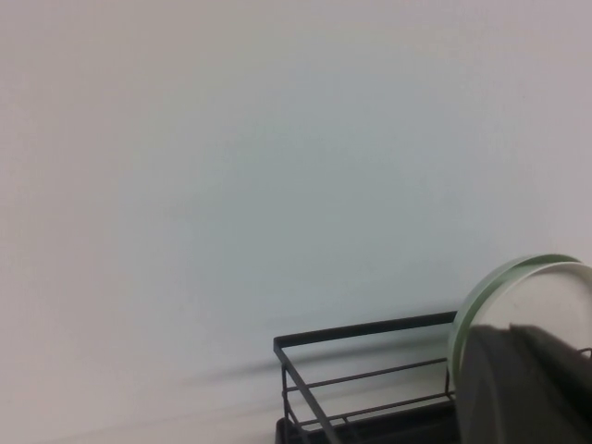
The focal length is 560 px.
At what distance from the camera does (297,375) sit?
459 millimetres

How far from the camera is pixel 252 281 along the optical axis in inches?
21.92

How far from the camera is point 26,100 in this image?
17.47 inches

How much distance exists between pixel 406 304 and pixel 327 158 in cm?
19.6

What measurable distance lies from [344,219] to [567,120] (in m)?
0.27

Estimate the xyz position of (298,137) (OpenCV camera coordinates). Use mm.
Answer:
(5, -91, 523)

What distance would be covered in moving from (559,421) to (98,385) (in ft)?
1.75

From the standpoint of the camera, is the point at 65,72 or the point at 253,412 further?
the point at 253,412

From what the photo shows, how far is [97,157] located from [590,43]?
50.8 centimetres

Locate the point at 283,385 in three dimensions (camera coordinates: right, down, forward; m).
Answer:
(-0.008, 0.134, 0.498)

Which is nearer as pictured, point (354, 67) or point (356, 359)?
point (354, 67)

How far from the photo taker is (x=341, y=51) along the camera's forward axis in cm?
51.4

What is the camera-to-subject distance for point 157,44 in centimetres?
46.2

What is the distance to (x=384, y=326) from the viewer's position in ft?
1.75

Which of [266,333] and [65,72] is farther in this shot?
[266,333]

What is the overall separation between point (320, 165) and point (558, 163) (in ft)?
0.91

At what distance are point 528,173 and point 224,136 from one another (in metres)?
0.34

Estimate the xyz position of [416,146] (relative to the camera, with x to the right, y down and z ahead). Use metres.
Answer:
(0.124, -0.089, 0.565)

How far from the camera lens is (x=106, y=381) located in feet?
1.80

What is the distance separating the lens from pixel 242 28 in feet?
1.57

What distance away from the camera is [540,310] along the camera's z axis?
0.57 meters
